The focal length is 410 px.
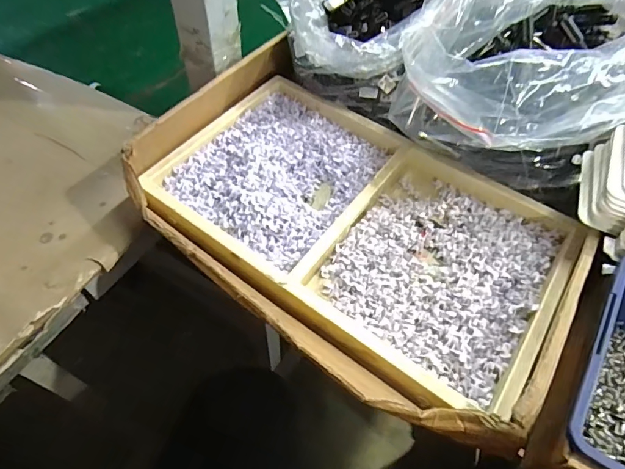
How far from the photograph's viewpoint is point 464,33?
0.34 metres

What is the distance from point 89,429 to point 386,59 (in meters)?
1.11

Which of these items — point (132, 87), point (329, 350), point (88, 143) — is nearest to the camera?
point (329, 350)

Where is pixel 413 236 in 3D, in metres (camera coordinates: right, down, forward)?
(0.084, 0.001, 0.342)

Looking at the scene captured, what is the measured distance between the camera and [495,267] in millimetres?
322

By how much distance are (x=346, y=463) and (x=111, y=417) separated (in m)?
0.61

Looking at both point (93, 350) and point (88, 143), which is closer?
point (88, 143)

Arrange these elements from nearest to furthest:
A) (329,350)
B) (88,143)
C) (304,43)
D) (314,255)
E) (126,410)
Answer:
(329,350), (314,255), (304,43), (88,143), (126,410)

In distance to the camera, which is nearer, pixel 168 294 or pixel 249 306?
pixel 249 306

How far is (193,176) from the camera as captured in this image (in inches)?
14.00

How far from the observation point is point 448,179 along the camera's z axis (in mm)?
383

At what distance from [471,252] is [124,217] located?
0.29 metres

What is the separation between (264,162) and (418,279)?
0.16 metres

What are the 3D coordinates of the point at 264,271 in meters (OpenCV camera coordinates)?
(-0.036, 0.027, 0.302)

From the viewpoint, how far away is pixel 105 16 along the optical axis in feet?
1.88

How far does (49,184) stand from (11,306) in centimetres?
13.1

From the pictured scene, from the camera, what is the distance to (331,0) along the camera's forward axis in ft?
1.46

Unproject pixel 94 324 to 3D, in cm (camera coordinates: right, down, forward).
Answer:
(-57.5, 23.8, 105.5)

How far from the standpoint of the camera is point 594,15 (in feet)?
1.29

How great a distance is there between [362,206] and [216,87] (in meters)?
0.17

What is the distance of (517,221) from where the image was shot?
1.170 ft

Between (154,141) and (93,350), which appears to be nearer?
(154,141)

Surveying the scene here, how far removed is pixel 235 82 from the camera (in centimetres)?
39.1
